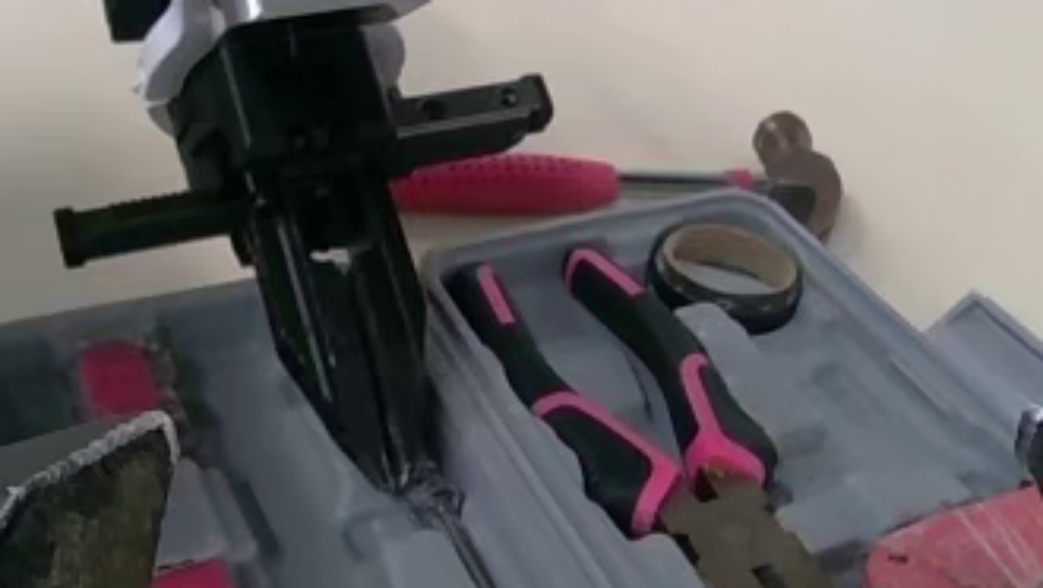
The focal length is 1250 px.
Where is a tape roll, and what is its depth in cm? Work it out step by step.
Position in the image: (687, 251)
Edge pixels: (652, 250), (800, 296)
Span in the image = √((800 - 652)² + (296 - 250)²) = 155 px
Actual span ≈ 4.3 cm
Distance from the camera = focal length × actual span / span in the image = 1250 × 4.3 / 155 = 34.7 cm
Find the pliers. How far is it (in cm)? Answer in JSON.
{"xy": [709, 501], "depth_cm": 28.2}
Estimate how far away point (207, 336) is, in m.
0.32
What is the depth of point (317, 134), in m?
0.27
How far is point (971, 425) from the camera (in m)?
0.31
